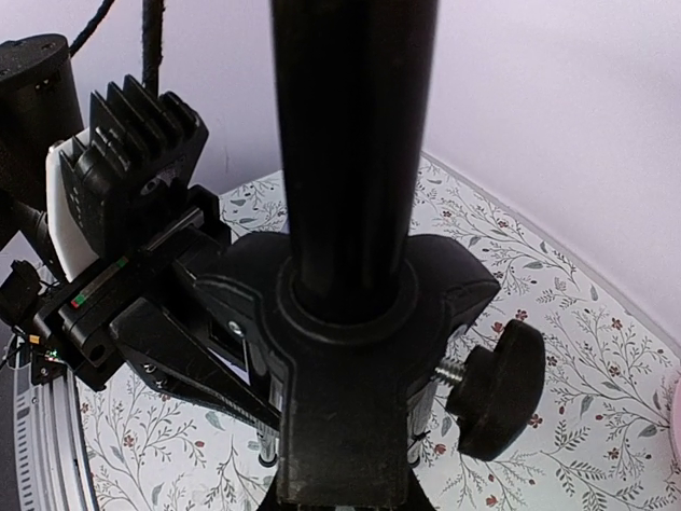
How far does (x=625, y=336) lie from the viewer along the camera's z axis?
0.379 meters

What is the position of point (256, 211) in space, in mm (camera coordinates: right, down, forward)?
(-145, -76, 624)

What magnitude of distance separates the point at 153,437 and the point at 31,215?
1.031 feet

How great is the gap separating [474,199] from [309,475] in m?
0.605

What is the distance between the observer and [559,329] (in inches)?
15.92

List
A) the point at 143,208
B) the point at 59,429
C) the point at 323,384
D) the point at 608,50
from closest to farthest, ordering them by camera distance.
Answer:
the point at 323,384 → the point at 143,208 → the point at 608,50 → the point at 59,429

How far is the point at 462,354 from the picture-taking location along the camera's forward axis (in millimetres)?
409

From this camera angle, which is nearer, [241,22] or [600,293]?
[600,293]

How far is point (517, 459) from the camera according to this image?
306mm

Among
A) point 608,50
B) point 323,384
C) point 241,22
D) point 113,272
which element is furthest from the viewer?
point 241,22

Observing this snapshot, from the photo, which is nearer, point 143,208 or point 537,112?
point 143,208

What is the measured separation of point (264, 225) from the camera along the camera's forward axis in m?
0.596

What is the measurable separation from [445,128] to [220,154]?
0.449 meters

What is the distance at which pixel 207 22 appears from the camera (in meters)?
0.525

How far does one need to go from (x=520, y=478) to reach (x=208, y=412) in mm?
345

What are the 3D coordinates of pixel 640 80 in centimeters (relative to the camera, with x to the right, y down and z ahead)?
(35.8, -20.7, 30.0)

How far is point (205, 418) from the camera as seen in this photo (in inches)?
14.53

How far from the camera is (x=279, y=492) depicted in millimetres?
61

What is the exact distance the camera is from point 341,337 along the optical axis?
0.072 m

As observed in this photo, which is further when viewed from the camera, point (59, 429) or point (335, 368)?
point (59, 429)

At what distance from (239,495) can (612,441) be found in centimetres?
40.4

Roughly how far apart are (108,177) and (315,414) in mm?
65

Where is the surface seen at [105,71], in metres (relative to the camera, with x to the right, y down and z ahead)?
(-0.400, -0.311, 0.480)
